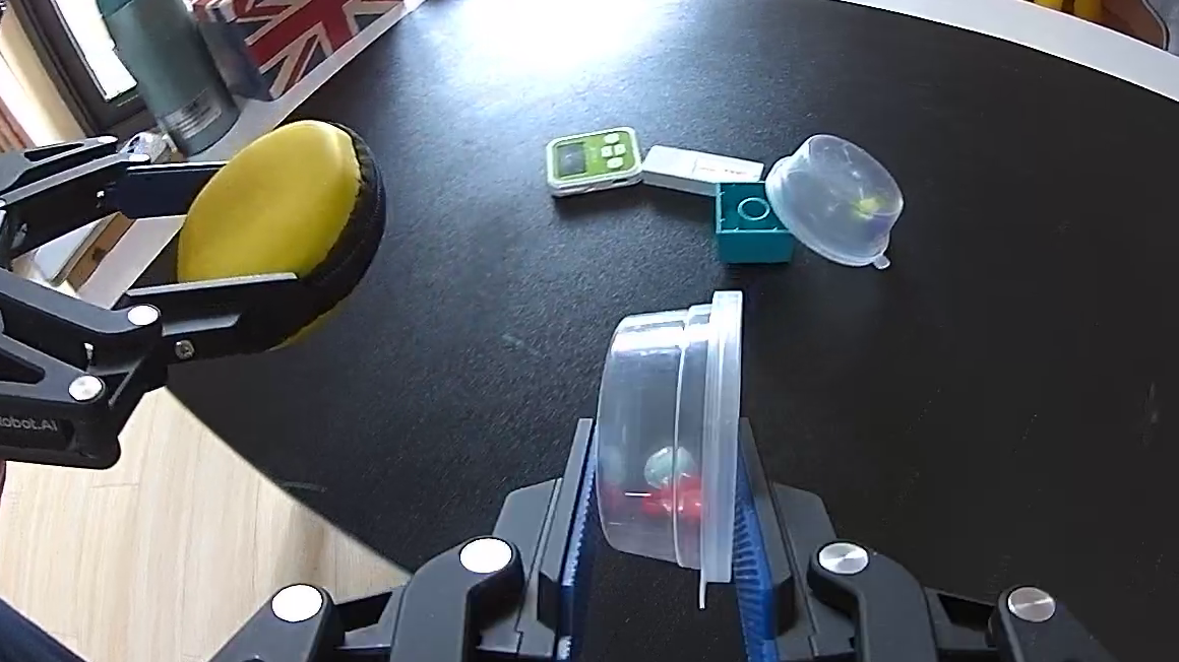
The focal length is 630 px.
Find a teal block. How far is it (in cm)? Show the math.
Location: (751, 236)
Endpoints: (716, 222), (781, 222)
Apparent span = 781 - 716 = 65 px
True span ≈ 2.7 cm
Distance from the camera = focal length × true span / apparent span = 630 × 2.7 / 65 = 26.2 cm
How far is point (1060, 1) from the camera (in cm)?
103.0
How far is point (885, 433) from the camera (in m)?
0.215
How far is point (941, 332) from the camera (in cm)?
23.9
